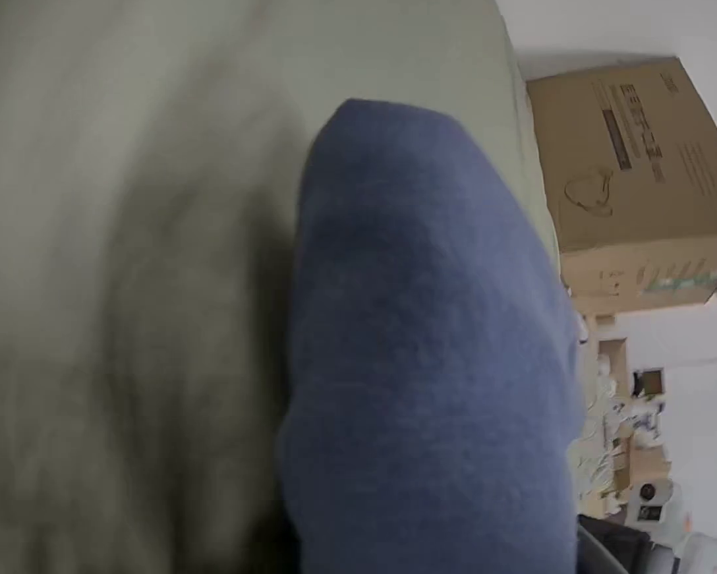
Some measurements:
90 centimetres — is the surface at (710,421) closer than that to the camera?
(a) Yes
(b) No
(b) No
Compute the depth difference, the surface at (698,493) minus the surface at (627,284).
(a) 93.8 centimetres
(b) 24.1 centimetres
(c) 185.1 centimetres
(d) 47.6 centimetres
(a) 93.8 centimetres
what depth is the surface at (615,120) at
(a) 73.7 centimetres
(b) 136.4 centimetres
(c) 252.4 centimetres
(d) 39.8 centimetres
(a) 73.7 centimetres
What's the distance to the surface at (679,330) from the camera position?
(a) 825.1 centimetres
(b) 338.9 centimetres
(c) 217.2 centimetres
(d) 528.8 centimetres
(c) 217.2 centimetres
Along the viewing direction, how far away is the surface at (536,57)?
(a) 155.0 centimetres
(b) 85.2 centimetres
(b) 85.2 centimetres
What depth does the camera see the surface at (602,73) at?
(a) 188.3 centimetres
(b) 80.1 centimetres
(c) 122.8 centimetres
(b) 80.1 centimetres
Please give distance of the surface at (615,120) from the surface at (536,57).
(a) 20.5 centimetres
(b) 29.4 centimetres
(b) 29.4 centimetres
Measure the straight-line distance from the surface at (602,73) to the surface at (698,493).
(a) 637.3 centimetres
(b) 309.8 centimetres
(b) 309.8 centimetres
